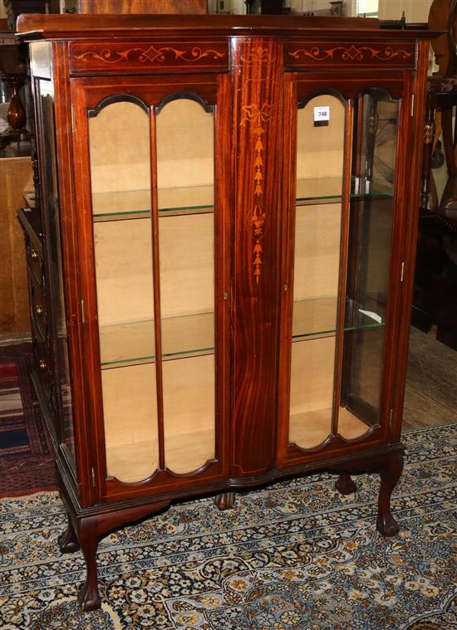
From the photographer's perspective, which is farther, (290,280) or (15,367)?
(15,367)

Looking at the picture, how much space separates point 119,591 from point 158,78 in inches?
56.8

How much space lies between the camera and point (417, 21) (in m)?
6.50

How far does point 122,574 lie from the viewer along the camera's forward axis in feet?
7.80

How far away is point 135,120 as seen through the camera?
1.93 m

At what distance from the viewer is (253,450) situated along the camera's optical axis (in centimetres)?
227

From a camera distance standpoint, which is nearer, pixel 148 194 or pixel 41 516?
pixel 148 194

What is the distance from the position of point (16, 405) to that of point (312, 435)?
168 cm

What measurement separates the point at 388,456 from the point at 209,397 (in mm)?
643

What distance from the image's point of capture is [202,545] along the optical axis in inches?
99.3

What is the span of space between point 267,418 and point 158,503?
15.3 inches

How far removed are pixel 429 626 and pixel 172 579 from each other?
2.44 ft

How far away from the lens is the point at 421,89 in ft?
7.09

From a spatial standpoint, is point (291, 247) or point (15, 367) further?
point (15, 367)

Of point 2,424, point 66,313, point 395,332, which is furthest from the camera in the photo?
point 2,424

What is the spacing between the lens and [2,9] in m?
8.51

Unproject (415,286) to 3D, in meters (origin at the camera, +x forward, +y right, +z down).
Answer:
(4.61, 1.09, -0.16)

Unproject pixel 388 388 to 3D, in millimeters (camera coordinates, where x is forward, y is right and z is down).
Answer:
(2420, 489, 226)

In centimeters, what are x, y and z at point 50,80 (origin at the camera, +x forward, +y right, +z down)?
(183, -41, -54)

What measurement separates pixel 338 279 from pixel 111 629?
1.16 meters

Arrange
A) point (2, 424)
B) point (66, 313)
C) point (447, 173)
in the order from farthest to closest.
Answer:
point (447, 173)
point (2, 424)
point (66, 313)

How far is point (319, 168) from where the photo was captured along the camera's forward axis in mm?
2145

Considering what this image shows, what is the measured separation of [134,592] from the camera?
2.30 meters
